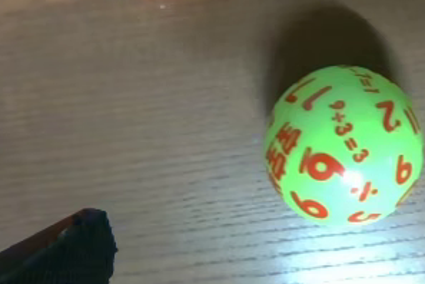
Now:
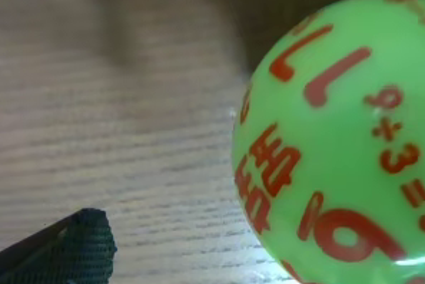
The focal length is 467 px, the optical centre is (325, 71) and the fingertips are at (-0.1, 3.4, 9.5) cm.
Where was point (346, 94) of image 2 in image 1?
[320, 104]
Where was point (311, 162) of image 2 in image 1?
[305, 134]
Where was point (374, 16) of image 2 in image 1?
[333, 73]
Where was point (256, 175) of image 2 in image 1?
[279, 147]
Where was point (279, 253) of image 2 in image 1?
[290, 186]
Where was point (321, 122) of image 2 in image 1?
[309, 116]
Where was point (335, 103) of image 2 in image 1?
[316, 108]
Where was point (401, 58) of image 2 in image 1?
[344, 89]
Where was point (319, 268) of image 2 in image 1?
[309, 188]
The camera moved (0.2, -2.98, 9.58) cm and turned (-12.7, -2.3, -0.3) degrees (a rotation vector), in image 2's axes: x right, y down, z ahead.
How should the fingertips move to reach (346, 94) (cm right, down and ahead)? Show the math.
Same point in image 1: (320, 104)
Lens distortion: small
Without the rotation = (320, 104) rotated by (12.7, 2.3, 0.3) degrees = (339, 0)
Parallax in y = 0 - 94 = -94 px
Pixels from centre = 0 - 71 = -71 px
Depth = (focal length · move down - pixels from centre · move ahead) / parallax = (467 · (-2.98) - (-71) · 9.58) / (-94) = (-1391.66 - (-680.18)) / (-94) = -711.48 / (-94) = 7.6 cm
Right of the camera = (x - centre x) · depth / focal length = (346 - 325) · 7.6 / 467 = 0.3 cm
Down from the camera = (y - centre y) · depth / focal length = (94 - 71) · 7.6 / 467 = 0.4 cm
Offset = (right, down, depth) - fingertips = (0.3, 0.4, 7.6) - (-0.1, 3.4, 9.5) = (0.4, -3.0, -1.9) cm
Between the fingers? no
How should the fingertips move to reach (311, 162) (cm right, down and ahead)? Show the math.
Same point in image 1: (305, 134)
Lens distortion: small
Without the rotation = (305, 134) rotated by (12.7, 2.3, 0.3) degrees = (324, 30)
Parallax in y = 30 - 162 = -132 px
Pixels from centre = 30 - 71 = -41 px
Depth = (focal length · move down - pixels from centre · move ahead) / parallax = (467 · (-2.98) - (-41) · 9.58) / (-132) = (-1391.66 - (-392.78)) / (-132) = -998.88 / (-132) = 7.6 cm
Right of the camera = (x - centre x) · depth / focal length = (311 - 325) · 7.6 / 467 = -0.2 cm
Down from the camera = (y - centre y) · depth / focal length = (162 - 71) · 7.6 / 467 = 1.5 cm
Offset = (right, down, depth) - fingertips = (-0.2, 1.5, 7.6) - (-0.1, 3.4, 9.5) = (-0.1, -1.9, -1.9) cm
Between the fingers? no
